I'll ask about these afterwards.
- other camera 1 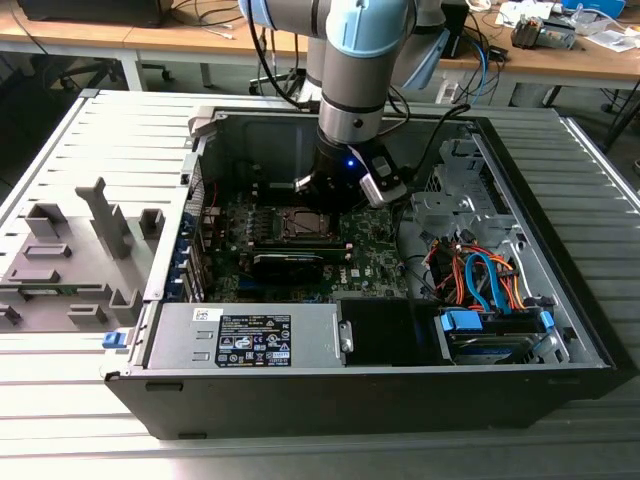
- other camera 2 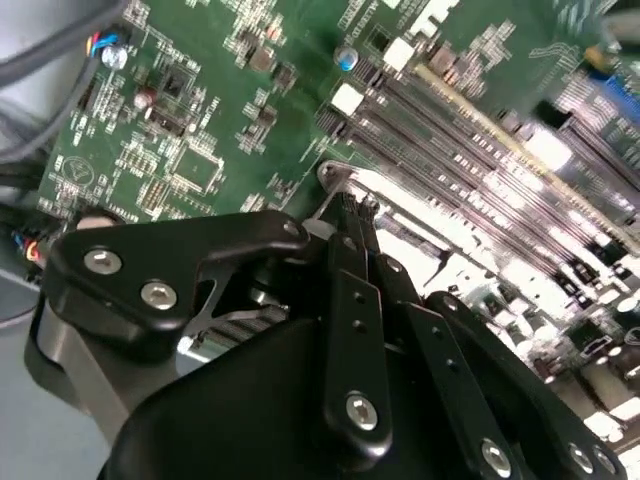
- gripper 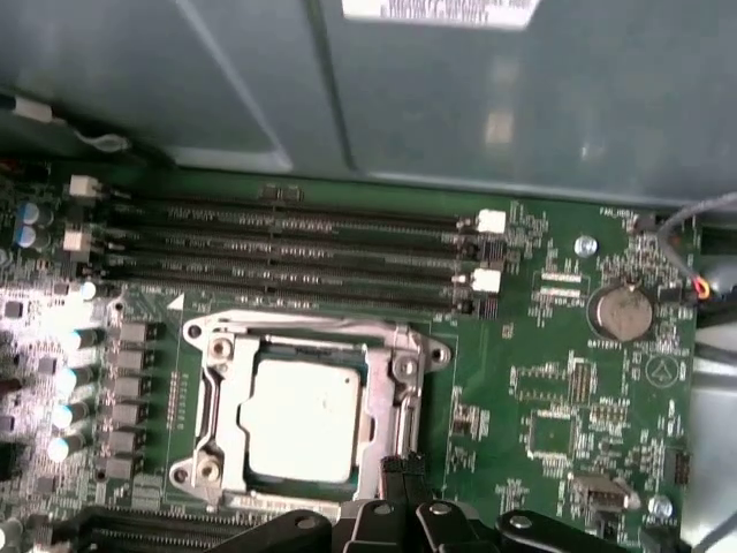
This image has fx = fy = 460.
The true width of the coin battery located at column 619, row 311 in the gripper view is 2.3 cm.
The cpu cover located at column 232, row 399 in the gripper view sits 17.0 cm from the camera.
